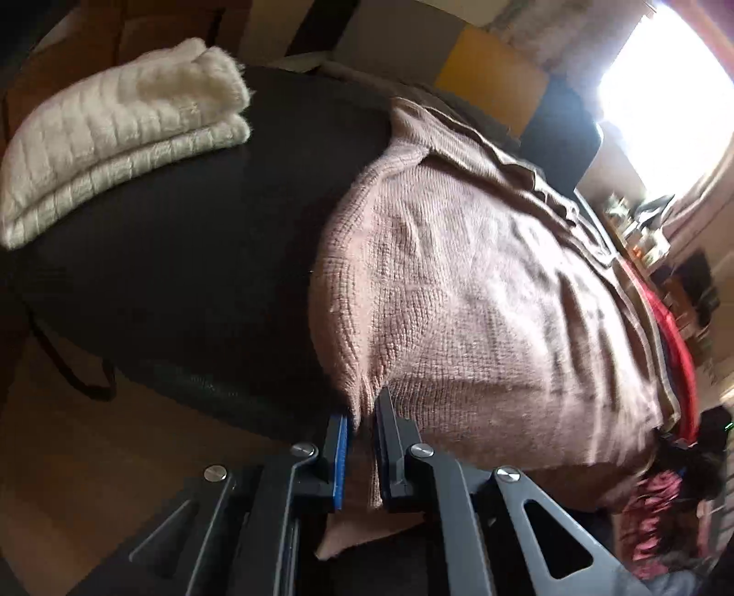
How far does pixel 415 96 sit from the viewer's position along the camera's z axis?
2.168ft

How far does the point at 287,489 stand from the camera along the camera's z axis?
0.061 m

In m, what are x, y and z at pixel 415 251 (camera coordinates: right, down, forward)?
(0.036, -0.044, 0.183)

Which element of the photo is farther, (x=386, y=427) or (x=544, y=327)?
(x=544, y=327)

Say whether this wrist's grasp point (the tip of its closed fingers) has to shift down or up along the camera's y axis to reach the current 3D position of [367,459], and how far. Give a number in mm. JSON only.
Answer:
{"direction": "down", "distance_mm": 25}

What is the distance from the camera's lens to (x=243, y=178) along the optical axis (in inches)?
7.51

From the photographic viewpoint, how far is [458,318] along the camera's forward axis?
0.168 metres

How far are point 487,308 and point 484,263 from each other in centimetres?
5.0

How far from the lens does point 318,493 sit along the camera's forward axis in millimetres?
67

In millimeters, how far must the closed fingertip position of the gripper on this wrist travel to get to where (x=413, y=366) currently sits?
29

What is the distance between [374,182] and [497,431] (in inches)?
7.54

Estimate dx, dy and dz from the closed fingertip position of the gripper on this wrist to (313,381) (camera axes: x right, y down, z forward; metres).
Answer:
(-0.024, -0.002, 0.008)

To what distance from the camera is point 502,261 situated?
8.98 inches

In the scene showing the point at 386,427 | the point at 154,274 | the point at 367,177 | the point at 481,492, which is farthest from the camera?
the point at 367,177

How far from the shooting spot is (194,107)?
14.1 centimetres

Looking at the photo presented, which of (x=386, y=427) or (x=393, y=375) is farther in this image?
(x=393, y=375)

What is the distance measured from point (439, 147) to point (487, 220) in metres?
0.112

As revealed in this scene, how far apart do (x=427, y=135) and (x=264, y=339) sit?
306mm

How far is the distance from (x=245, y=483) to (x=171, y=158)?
0.761 feet

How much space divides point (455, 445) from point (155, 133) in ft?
0.953

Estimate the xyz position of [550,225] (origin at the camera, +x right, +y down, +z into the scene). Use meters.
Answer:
(0.277, -0.134, 0.331)

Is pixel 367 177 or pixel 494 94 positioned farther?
pixel 494 94

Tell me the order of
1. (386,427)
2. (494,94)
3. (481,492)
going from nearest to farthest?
(481,492)
(386,427)
(494,94)

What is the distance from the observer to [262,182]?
19.5 cm

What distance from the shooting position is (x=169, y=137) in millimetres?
148

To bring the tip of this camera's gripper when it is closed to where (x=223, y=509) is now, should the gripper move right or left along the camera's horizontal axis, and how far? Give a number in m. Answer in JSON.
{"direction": "left", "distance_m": 0.036}

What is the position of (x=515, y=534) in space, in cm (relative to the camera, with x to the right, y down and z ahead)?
(3.6, 5.1, 4.4)
